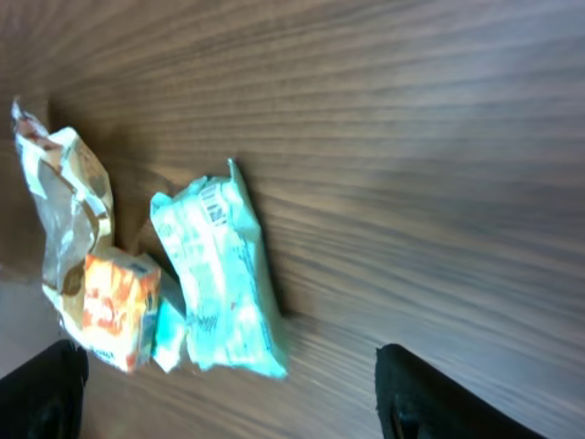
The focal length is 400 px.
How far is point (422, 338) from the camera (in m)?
0.193
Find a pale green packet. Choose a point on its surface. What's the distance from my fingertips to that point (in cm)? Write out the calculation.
Where the fingertips would meet: pixel (238, 362), depth: about 9.5 cm
Pale green packet: pixel (206, 224), depth: about 23.7 cm
Ahead = object depth - fingertip depth = 23.7 - 9.5 = 14.2 cm
Right of the fingertips: about -1.9 cm
Down from the fingertips: about -3.0 cm
Distance = sqrt(ahead^2 + right^2 + down^2) = sqrt(14.2^2 + (-1.9)^2 + (-3.0)^2) = 14.6 cm
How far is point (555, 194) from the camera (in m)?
0.149
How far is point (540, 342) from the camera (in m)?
0.163
